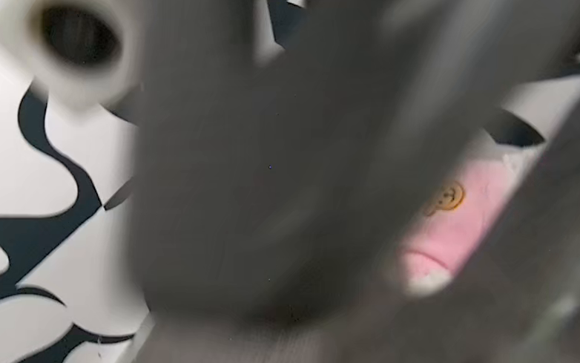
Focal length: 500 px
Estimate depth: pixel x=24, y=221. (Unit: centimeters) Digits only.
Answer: 42.5
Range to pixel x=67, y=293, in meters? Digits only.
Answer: 0.464
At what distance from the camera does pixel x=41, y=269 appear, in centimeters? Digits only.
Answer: 43.6
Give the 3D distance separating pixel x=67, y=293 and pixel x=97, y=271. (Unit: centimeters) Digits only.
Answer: 5.2
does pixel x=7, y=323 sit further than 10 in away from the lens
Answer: yes
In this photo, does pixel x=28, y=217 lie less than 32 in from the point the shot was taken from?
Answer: yes
